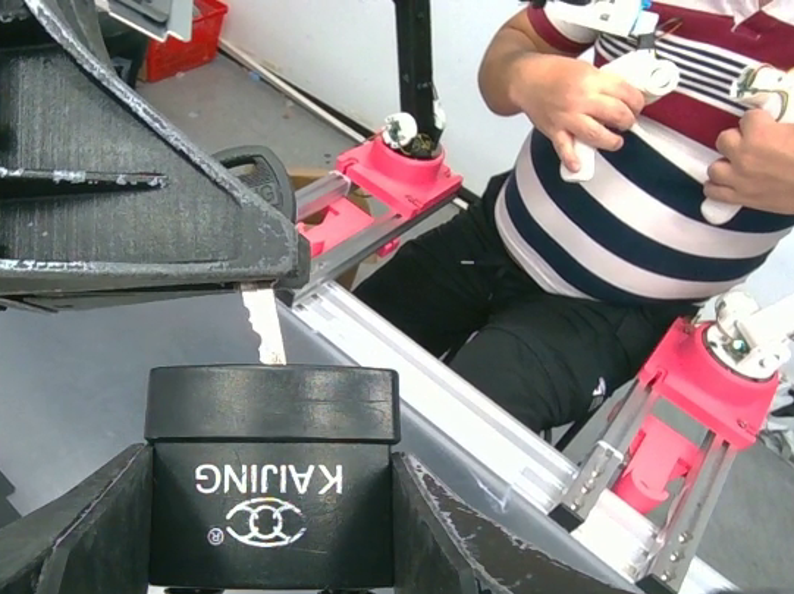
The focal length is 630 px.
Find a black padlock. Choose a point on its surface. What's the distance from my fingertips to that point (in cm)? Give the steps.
Where the fingertips would meet: pixel (273, 461), depth ≈ 14.8 cm
Black padlock: pixel (273, 436), depth ≈ 12.9 cm
Forward = object depth - fingertip depth = 12.9 - 14.8 = -1.9 cm
Right of the fingertips ≈ 0.1 cm
Down from the fingertips ≈ -0.8 cm
Total distance = √(forward² + right² + down²) = √((-1.9)² + 0.1² + (-0.8)²) = 2.1 cm
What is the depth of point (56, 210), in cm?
15.0
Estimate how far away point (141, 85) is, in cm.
257.3
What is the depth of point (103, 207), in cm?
14.9
